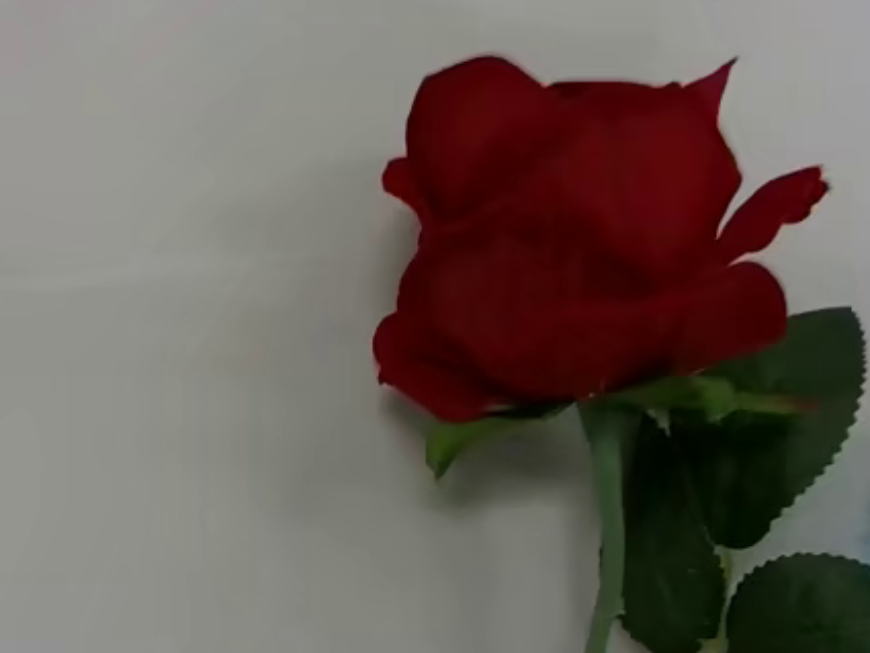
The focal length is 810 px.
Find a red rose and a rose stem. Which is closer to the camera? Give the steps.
Red rose: pixel (568, 238), depth ≈ 13.8 cm
Rose stem: pixel (604, 432), depth ≈ 18.8 cm
Compare the depths: 13.8 < 18.8
Closer to the camera: red rose
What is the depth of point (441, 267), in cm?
14.6
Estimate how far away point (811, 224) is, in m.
0.221
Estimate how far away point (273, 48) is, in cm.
18.5
